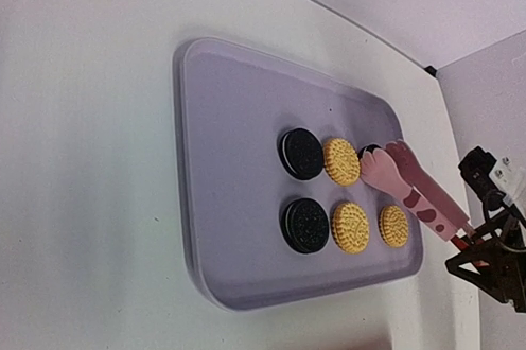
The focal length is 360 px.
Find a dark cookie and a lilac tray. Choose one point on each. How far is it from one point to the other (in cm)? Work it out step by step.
Dark cookie: at (304, 221), depth ≈ 29.1 cm
Lilac tray: at (241, 95), depth ≈ 29.6 cm
Difference in the image plane ≈ 11.8 cm
Depth difference = 29.6 - 29.1 = 0.5 cm
Distance = √(difference in the image plane² + depth difference²) = √(11.8² + 0.5²) = 11.8 cm
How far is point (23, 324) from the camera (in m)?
0.181
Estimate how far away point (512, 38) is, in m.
0.470
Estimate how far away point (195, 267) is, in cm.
23.8
